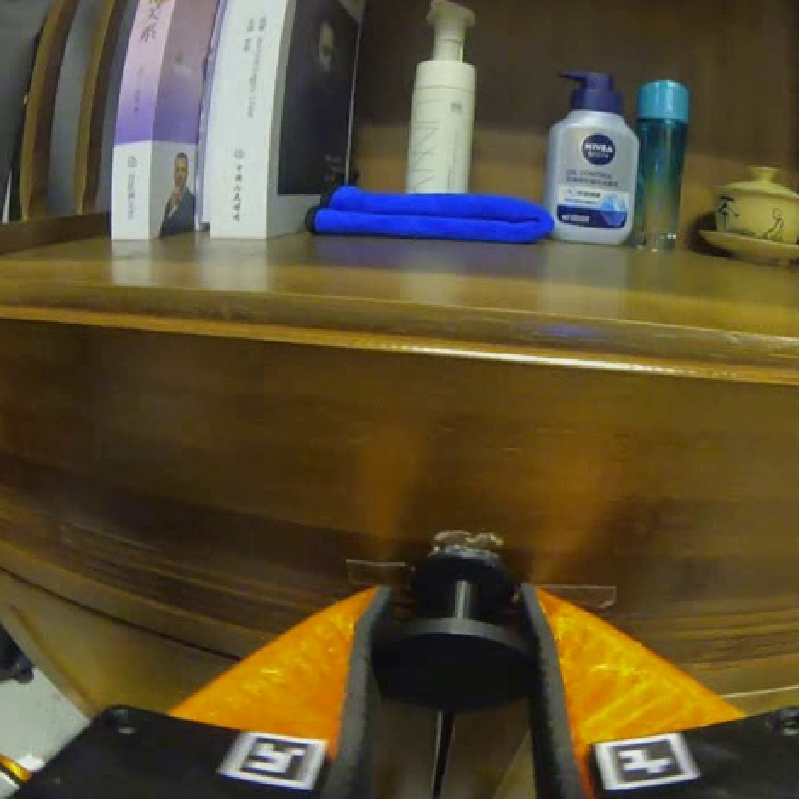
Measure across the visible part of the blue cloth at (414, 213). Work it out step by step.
Actual size ≈ 13.1 cm
Edges: (318, 209), (549, 219)
Size in pixels = √((549 - 318)² + (219 - 209)²) = 231 px
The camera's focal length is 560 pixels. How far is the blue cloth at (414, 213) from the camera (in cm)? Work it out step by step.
Distance from the camera = focal length · actual size / size in pixels = 560 · 13.1 / 231 = 31.8 cm
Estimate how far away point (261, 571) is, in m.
0.147
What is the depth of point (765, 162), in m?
0.410
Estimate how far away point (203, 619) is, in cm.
15.6
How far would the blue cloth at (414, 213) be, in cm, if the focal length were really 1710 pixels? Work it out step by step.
Distance from the camera = focal length · actual size / size in pixels = 1710 · 13.1 / 231 = 97.0 cm
